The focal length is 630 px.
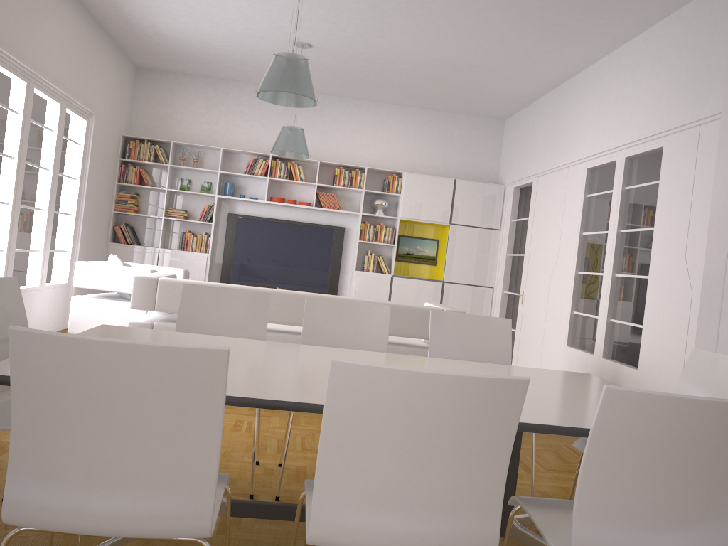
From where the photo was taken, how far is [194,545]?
2.41 metres

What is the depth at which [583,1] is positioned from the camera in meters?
5.20

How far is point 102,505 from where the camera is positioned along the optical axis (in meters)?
1.43

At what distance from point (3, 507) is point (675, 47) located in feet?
18.1

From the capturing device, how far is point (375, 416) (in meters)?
1.46

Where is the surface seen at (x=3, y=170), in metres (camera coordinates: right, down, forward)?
(-3.08, -0.76, 5.39)

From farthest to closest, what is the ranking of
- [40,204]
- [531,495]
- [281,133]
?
[281,133], [40,204], [531,495]

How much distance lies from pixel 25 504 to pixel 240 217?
7574mm

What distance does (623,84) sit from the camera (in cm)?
594

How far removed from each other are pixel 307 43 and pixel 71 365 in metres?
6.25

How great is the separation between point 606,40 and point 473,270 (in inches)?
151

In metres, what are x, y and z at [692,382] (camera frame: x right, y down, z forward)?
(1.46, 0.55, 2.81)

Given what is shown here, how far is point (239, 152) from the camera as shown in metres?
8.81

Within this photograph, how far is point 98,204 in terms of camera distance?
786 cm

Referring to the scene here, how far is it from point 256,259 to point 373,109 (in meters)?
2.77

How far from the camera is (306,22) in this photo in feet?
21.0

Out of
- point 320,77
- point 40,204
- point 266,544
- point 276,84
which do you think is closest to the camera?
point 266,544

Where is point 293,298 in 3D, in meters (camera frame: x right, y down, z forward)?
(-0.55, 0.30, 4.93)

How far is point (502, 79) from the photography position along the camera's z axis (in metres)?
7.50

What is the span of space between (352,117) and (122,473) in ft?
26.8

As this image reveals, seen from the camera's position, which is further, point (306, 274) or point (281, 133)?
point (306, 274)

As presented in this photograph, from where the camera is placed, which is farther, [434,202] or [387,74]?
[434,202]
